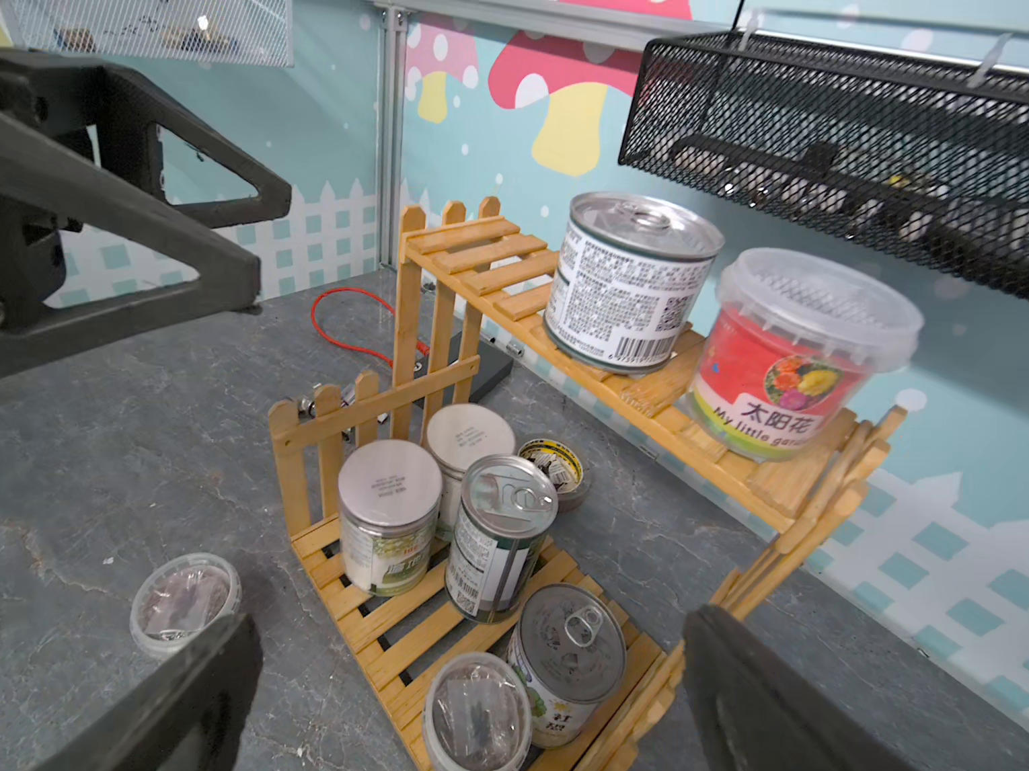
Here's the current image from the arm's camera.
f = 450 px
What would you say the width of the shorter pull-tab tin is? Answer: 79 mm
